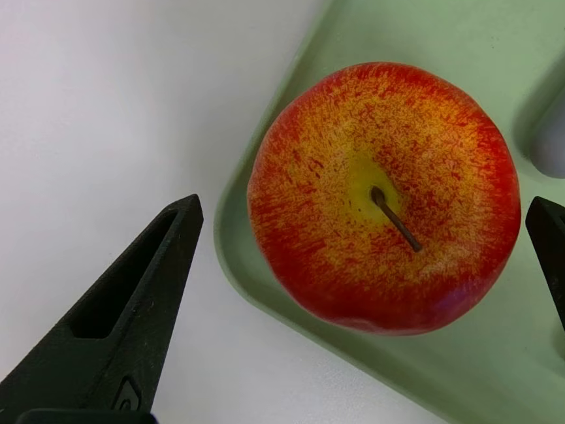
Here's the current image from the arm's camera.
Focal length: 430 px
Relative to the red-and-yellow apple, is steering to the left a move away from or toward it? -> away from
To drag the red-and-yellow apple toward the centre of the photo, which way should it be pulled, right or left? -> left
